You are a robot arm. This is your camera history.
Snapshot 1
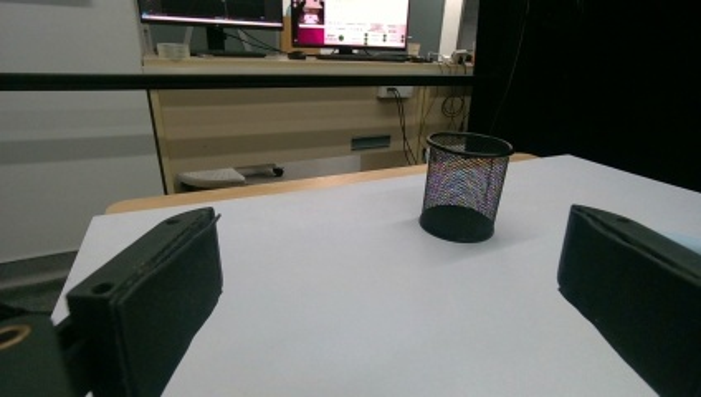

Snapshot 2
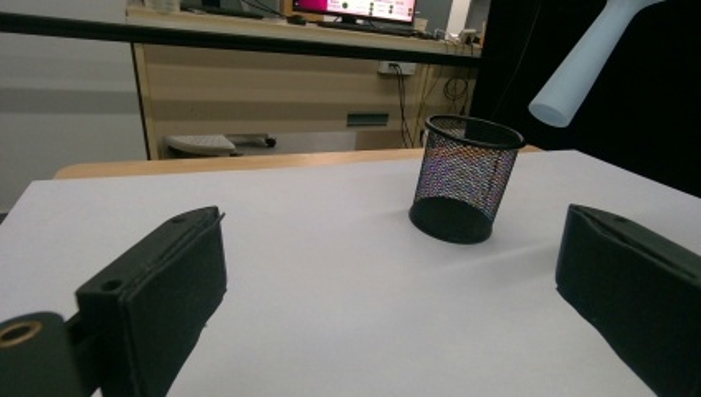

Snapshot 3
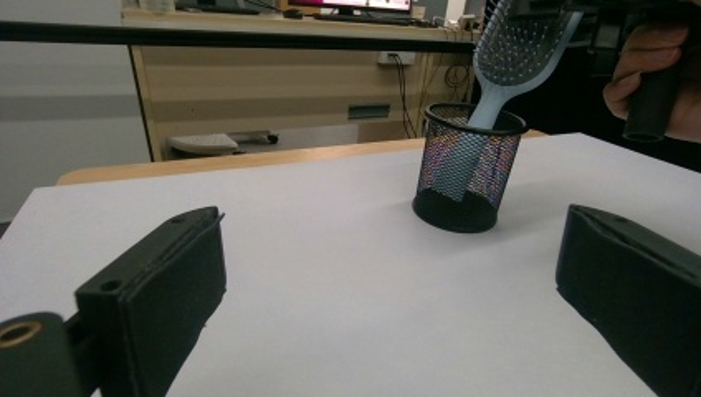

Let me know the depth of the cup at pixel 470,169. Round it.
12 inches
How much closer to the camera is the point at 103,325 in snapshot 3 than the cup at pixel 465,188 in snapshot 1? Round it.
12 inches
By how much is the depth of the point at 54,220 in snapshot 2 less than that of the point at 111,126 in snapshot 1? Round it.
36 inches
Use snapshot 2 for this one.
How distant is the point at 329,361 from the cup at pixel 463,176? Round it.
7 inches
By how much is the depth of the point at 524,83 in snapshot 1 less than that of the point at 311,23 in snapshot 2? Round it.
10 inches
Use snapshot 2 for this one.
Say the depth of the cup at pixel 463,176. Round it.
12 inches
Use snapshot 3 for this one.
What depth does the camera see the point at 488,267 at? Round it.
11 inches
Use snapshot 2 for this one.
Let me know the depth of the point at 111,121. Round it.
47 inches
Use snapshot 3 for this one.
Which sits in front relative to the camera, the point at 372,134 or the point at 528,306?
the point at 528,306
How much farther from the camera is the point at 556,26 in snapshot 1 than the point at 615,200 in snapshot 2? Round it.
28 inches
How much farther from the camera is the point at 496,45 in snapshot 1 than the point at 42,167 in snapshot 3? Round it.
11 inches
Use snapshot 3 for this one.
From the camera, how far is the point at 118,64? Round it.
45 inches
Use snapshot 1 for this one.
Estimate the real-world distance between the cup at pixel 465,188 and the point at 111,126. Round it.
51 inches
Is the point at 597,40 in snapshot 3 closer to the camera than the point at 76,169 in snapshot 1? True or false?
true
